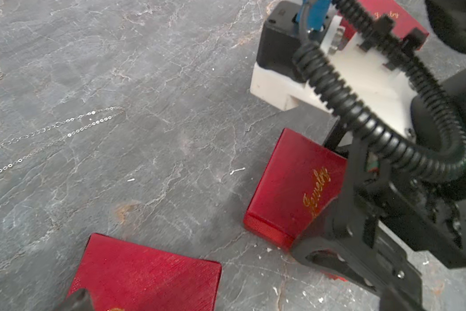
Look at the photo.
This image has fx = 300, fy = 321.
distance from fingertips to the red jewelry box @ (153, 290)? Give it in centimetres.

10.3

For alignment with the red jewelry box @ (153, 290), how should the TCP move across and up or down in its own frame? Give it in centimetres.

left: 4.8 and down: 7.2

